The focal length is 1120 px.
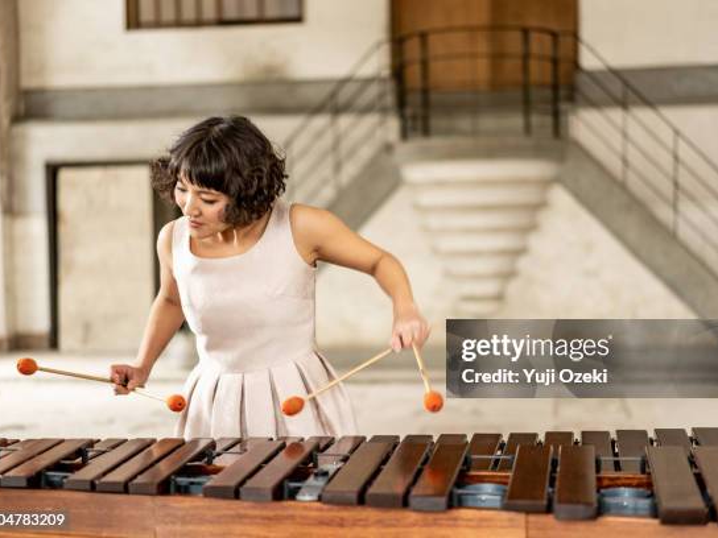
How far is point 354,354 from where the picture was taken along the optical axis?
8.42 m

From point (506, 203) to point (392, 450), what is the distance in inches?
229

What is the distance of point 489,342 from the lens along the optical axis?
3.23m

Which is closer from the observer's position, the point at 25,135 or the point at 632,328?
the point at 632,328

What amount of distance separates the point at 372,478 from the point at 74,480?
56 centimetres

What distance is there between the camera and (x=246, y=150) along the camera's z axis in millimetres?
2345

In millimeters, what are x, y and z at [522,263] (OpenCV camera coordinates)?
(1213, -44, 8337)

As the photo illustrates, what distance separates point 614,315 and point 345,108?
2824mm

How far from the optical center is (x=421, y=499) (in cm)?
193

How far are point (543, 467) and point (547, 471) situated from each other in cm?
3

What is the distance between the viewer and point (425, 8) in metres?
9.35

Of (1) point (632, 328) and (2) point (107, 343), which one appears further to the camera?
(2) point (107, 343)

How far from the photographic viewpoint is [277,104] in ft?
31.0

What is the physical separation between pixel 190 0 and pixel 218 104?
975 mm

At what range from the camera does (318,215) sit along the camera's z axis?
8.24ft

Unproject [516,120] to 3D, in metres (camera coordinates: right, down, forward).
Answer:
(1.26, -1.19, 8.97)

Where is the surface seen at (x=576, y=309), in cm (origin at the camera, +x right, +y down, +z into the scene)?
(161, 30, 832)

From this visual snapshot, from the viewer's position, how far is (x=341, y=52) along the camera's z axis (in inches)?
368

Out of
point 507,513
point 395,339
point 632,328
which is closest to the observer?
point 507,513

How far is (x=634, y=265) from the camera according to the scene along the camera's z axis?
7991 mm

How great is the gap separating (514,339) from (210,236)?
1.12 meters

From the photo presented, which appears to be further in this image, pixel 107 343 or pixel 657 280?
pixel 107 343

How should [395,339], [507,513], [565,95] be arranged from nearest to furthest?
[507,513]
[395,339]
[565,95]
